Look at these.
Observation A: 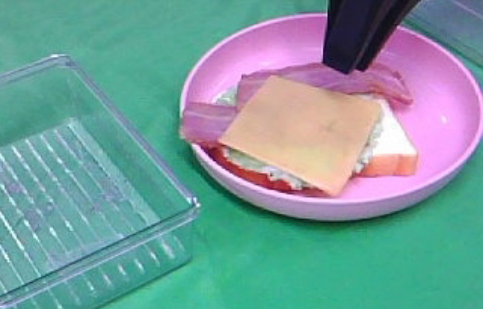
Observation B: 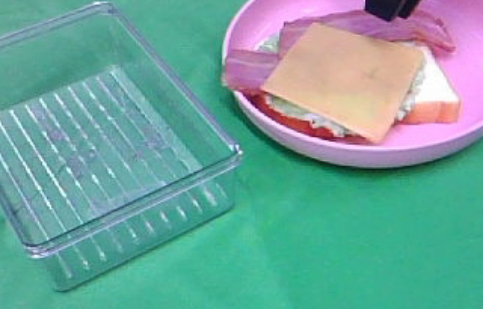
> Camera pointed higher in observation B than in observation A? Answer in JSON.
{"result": "no"}
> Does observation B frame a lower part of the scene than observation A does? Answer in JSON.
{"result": "yes"}
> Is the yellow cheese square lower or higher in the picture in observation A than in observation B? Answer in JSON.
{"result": "lower"}
